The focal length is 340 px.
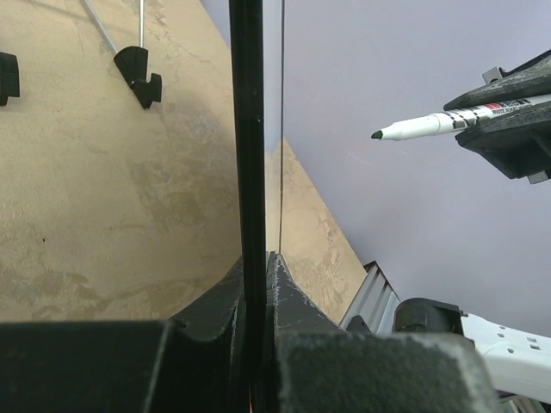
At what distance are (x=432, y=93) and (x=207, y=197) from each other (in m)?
0.432

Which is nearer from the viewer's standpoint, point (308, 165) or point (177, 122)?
point (177, 122)

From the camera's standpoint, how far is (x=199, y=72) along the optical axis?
538 millimetres

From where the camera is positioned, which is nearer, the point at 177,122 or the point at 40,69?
the point at 40,69

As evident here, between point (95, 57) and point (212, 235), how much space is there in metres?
0.239

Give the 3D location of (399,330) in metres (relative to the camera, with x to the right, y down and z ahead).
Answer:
(0.133, 0.136, 0.374)

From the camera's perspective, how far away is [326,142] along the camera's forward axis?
0.675m

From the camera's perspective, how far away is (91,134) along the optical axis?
31.7cm

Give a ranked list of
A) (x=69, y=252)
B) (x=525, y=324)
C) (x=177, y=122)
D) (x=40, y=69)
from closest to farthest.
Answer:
(x=69, y=252)
(x=40, y=69)
(x=177, y=122)
(x=525, y=324)

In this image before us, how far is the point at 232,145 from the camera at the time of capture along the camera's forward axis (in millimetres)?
504

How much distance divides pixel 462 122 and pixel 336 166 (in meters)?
0.529

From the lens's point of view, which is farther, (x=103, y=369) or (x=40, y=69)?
(x=40, y=69)

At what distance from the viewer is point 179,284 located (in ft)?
1.014

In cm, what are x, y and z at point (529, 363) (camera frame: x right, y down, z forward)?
(24.2, 15.0, 32.3)

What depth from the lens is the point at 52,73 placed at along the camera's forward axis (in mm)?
317

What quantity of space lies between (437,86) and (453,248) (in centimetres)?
29.2

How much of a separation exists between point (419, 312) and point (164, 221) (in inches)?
11.60

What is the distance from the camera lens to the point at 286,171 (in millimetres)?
601

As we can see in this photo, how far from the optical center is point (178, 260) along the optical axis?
0.322 meters

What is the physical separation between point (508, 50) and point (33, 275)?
0.666 metres

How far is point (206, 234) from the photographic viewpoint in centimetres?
36.9

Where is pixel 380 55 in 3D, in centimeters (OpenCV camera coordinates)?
(17.8, -27.6, 59.8)

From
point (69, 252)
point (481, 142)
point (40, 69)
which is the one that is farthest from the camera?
point (40, 69)
